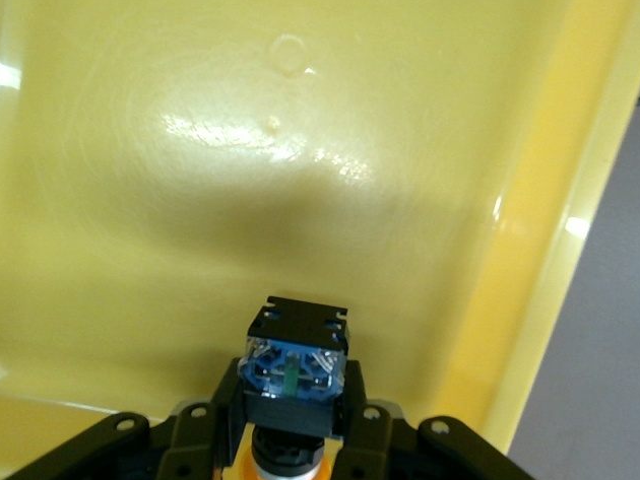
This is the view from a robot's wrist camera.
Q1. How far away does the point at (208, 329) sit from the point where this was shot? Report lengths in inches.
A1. About 7.0 inches from the camera.

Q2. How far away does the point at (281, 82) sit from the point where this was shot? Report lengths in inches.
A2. About 6.5 inches from the camera.

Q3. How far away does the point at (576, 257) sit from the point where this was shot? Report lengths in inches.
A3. About 6.2 inches from the camera.

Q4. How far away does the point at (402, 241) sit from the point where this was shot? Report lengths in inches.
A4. About 7.1 inches from the camera.

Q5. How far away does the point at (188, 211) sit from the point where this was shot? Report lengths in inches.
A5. About 6.7 inches from the camera.

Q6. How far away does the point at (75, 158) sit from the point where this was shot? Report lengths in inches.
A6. About 6.3 inches from the camera.

